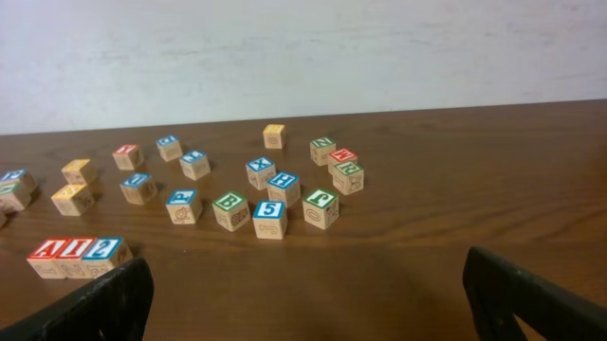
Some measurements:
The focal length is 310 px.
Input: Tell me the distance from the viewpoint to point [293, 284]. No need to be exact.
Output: around 29 cm
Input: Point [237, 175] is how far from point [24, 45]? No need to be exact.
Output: around 50 cm
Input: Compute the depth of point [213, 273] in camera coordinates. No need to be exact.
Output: around 31 cm
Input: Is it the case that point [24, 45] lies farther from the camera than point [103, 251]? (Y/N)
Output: Y
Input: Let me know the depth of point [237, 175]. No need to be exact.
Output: around 45 cm
